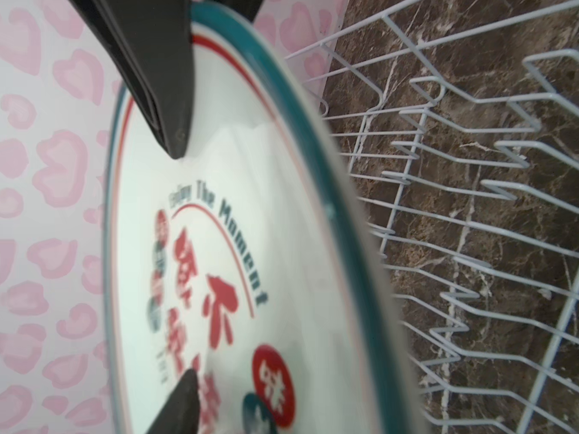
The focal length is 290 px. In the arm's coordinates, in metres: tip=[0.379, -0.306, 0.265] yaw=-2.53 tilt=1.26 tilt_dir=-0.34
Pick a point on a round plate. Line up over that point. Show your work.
Round plate: at (239, 206)
Going straight down, the gripper lands at: (251, 382)
Error right in the picture ≈ 0.032 m (measured in the arm's xy plane; from this camera angle, the point appears left of the landing spot)
Error up in the picture ≈ 0.041 m
Picture right, in the arm's axes = (cos(yaw), sin(yaw)) = (cos(-2.53), sin(-2.53)) = (-0.819, -0.574)
Picture up, in the arm's axes = (-sin(yaw), cos(yaw)) = (0.574, -0.819)
Move = error right * picture right + error up * picture up = 0.032 * (-0.819, -0.574) + 0.041 * (0.574, -0.819) = (-0.003, -0.052) m
Target = tip + move = (0.379, -0.306) + (-0.003, -0.052) = (0.376, -0.358) m
Distance to move = sqrt((-0.003)^2 + (-0.052)^2) = 0.052 m
Lined up before moving (within 0.02 m)? 0.052 >= 0.02, so no
